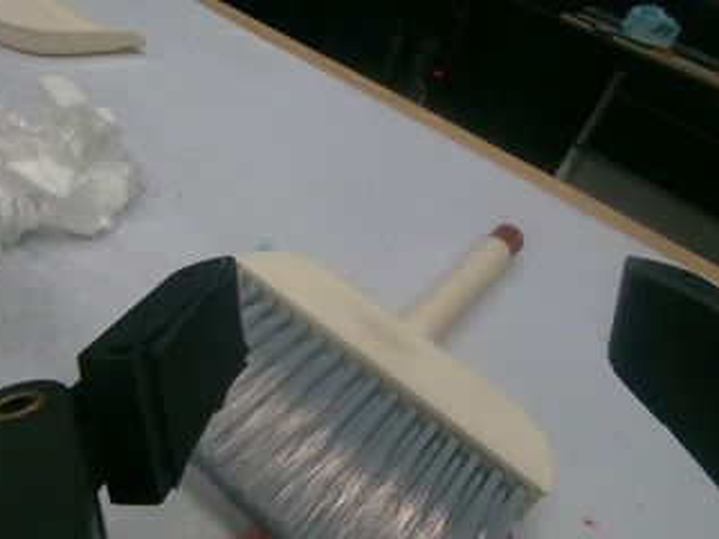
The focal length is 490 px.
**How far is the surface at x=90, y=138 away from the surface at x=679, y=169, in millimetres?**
My estimate is 1615mm.

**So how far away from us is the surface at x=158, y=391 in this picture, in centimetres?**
It's roughly 6.8cm from the lens.

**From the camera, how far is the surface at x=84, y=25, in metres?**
I'd estimate 0.440m.

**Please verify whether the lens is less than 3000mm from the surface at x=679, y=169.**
yes

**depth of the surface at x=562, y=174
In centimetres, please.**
Somewhere near 161.3cm.

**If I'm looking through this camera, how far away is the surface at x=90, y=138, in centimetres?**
About 24.9cm from the camera.

